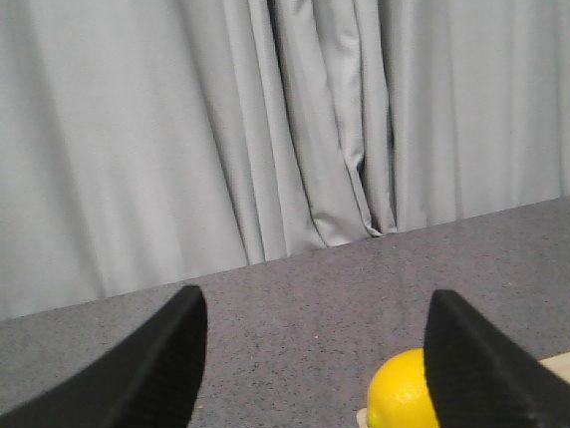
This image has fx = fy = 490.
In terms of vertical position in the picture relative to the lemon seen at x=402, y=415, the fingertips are further up.
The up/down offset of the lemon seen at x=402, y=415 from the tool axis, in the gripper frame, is 0.21 meters down.
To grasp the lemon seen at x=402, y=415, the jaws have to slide right.
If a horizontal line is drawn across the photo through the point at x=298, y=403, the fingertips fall above it.
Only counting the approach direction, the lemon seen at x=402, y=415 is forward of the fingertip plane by 0.17 meters.
